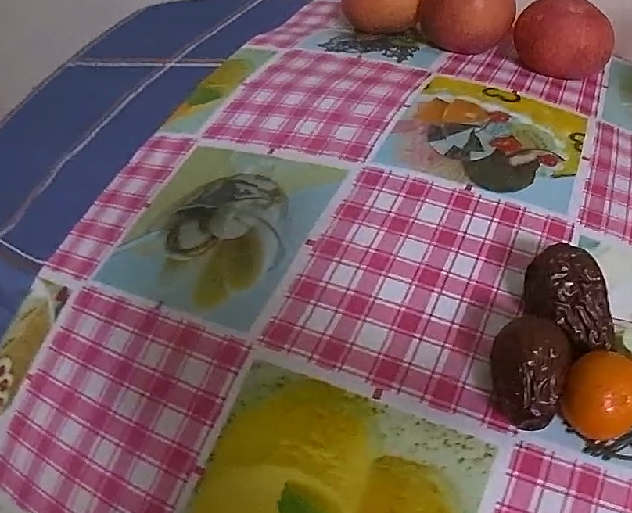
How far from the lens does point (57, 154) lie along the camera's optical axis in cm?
37.1

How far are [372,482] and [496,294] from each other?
0.348 ft

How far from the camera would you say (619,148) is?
0.893ft

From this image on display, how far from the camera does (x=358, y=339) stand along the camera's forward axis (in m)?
0.212

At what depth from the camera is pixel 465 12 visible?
1.082 ft

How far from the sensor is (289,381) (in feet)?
0.671

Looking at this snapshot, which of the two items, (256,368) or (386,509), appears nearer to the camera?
(386,509)

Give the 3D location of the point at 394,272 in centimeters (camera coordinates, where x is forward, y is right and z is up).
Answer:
(23.2, 3.8, -0.8)

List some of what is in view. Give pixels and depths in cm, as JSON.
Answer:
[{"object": "small orange", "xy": [605, 393], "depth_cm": 15.0}]

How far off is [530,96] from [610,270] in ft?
0.534

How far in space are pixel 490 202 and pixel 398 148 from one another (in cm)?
6.7

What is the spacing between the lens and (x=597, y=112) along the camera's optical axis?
0.304 m

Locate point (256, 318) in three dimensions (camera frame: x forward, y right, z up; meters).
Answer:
(0.228, -0.028, -0.029)

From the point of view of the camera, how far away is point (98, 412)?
0.213 meters

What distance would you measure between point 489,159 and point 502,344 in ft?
0.445

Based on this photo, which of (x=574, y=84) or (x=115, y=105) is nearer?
(x=574, y=84)

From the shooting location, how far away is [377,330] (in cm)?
21.4

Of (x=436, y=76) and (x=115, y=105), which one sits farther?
(x=115, y=105)
